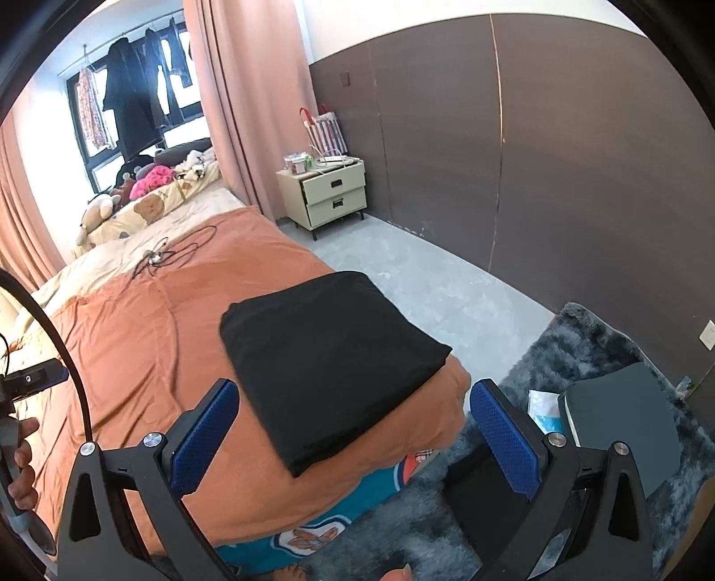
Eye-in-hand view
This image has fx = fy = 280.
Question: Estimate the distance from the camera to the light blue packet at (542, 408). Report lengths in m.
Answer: approx. 0.595 m

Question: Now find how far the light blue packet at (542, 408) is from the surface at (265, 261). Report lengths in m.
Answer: approx. 0.832 m

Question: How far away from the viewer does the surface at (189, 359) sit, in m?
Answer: approx. 0.455 m

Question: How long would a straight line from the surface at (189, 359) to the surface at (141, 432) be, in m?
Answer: approx. 0.175 m

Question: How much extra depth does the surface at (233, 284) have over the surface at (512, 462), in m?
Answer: approx. 0.538 m

